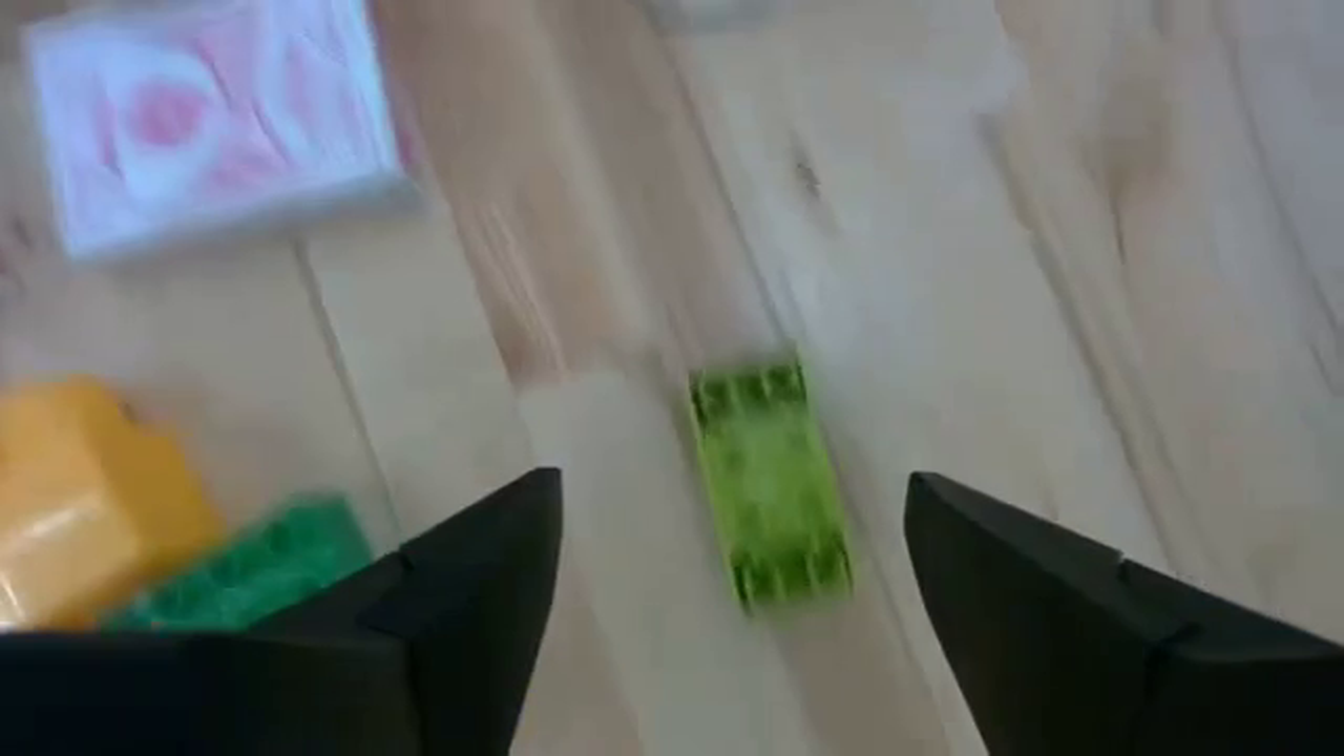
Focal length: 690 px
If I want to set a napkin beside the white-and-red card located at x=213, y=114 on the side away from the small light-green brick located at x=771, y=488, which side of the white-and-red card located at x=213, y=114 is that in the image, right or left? left
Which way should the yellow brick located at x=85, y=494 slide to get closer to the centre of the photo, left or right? right
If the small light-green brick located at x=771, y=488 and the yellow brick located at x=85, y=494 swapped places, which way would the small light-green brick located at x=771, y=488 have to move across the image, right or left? left
